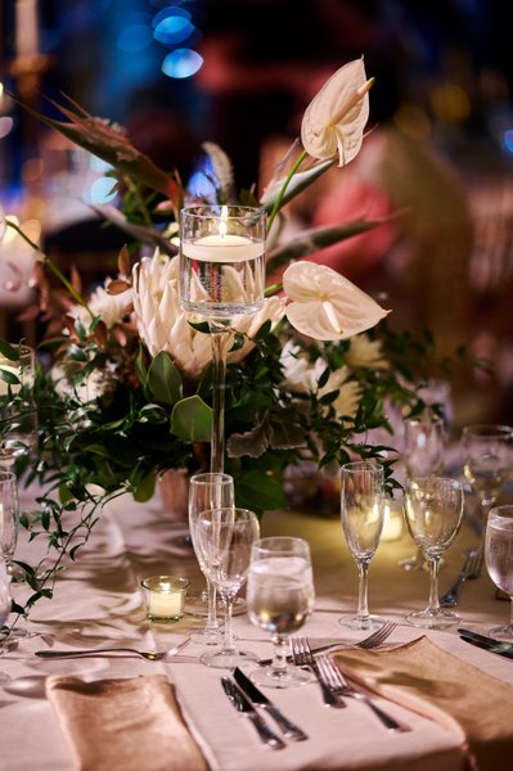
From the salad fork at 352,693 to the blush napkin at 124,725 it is 25 centimetres.
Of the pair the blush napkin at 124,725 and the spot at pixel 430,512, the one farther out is the spot at pixel 430,512.
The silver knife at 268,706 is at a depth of 190 centimetres.
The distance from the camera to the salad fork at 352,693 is 193 centimetres.
